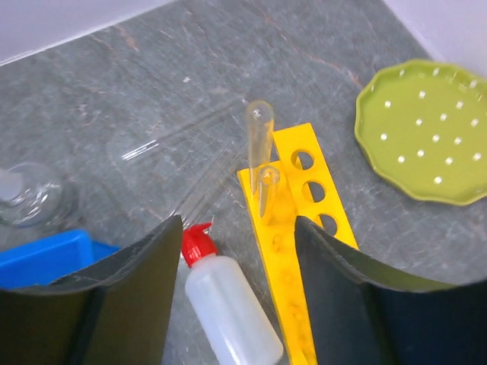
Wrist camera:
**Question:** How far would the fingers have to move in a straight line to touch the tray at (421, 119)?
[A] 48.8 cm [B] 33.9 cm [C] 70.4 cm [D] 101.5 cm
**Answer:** B

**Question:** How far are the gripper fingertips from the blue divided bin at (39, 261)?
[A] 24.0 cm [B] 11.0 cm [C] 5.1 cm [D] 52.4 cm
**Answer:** A

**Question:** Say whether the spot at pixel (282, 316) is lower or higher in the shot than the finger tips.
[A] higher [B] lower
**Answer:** B

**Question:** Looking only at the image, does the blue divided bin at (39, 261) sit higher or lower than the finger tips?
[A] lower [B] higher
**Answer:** A

